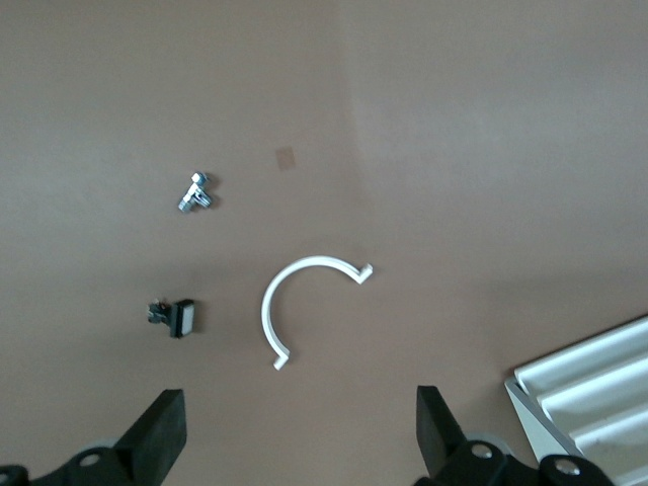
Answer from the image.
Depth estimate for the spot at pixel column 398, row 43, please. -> Roughly 20.5 in.
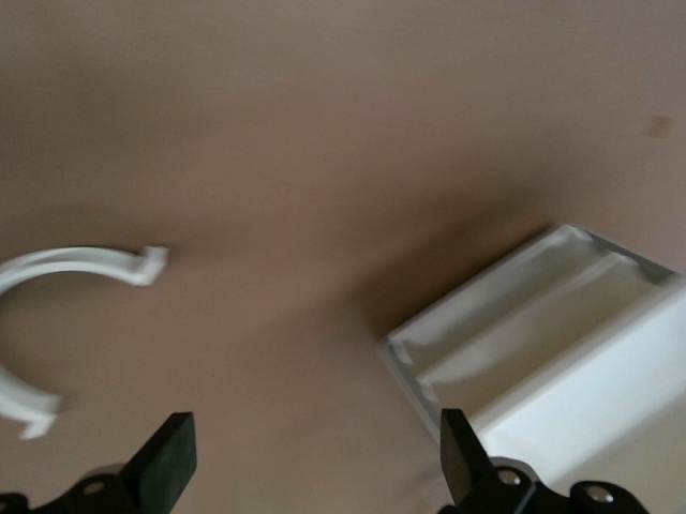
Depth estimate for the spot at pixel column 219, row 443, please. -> Roughly 18.3 in.
